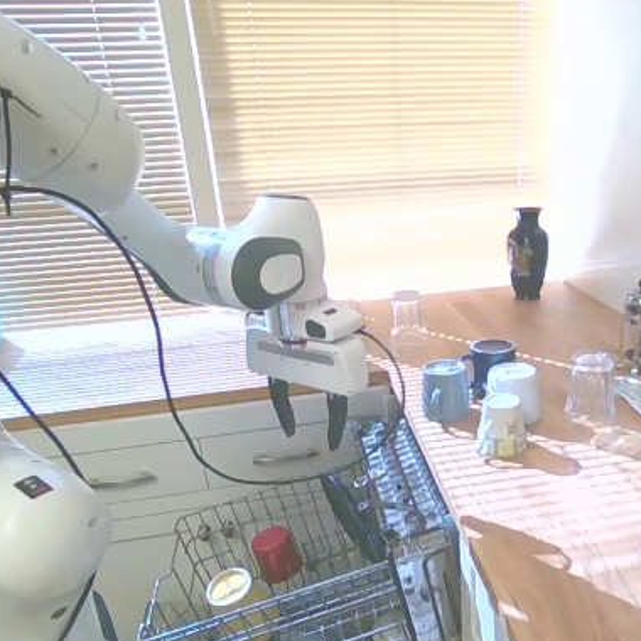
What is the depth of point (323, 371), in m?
0.887
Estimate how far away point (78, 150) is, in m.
0.549
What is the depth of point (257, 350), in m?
0.948
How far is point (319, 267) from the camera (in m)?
0.856
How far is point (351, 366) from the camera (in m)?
0.861
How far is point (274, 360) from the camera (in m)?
0.934
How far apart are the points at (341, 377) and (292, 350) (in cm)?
9.1
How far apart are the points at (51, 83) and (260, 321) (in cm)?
45.2
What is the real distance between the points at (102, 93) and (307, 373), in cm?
42.8
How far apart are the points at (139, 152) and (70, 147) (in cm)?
6.5
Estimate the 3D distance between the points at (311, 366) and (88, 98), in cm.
42.7
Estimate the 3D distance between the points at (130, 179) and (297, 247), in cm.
23.3
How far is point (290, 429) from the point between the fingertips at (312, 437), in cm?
4.1
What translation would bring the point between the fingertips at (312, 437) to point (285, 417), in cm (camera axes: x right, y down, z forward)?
-4.0, -3.0, 0.2
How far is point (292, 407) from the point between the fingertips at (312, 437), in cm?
5.6
